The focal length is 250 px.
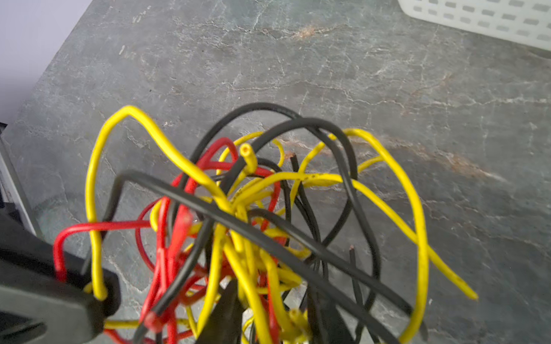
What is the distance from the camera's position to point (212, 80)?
0.264m

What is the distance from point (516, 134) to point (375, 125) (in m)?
0.082

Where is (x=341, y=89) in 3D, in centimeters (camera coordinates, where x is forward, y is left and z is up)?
(20.6, -5.5, 6.5)

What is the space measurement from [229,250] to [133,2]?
1.407 ft

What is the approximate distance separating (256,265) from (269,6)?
25.6 cm

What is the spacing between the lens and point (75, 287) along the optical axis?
9.8cm

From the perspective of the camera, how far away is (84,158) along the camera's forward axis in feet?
1.052

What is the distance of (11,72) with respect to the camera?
0.428 metres

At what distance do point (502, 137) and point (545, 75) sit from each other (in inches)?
1.80

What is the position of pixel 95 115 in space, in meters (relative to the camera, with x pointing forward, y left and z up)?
(0.332, 0.239, 0.072)

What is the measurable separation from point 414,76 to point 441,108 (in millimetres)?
30

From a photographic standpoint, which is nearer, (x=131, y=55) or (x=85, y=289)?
(x=85, y=289)

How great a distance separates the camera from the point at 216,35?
277mm

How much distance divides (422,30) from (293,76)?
0.107 metres

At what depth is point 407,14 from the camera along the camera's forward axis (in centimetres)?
19.0

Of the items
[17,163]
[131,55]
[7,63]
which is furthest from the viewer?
[7,63]

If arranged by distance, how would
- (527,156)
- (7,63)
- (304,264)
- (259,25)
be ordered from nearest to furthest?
(304,264) < (527,156) < (259,25) < (7,63)

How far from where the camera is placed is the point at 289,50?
235 millimetres

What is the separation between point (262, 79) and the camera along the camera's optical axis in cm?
24.0

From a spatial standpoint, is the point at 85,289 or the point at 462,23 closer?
the point at 85,289

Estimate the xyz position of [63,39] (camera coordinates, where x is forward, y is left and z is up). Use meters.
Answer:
(0.442, 0.387, 0.227)

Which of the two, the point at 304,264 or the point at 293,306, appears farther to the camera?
the point at 293,306

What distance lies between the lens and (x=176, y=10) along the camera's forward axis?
0.316m
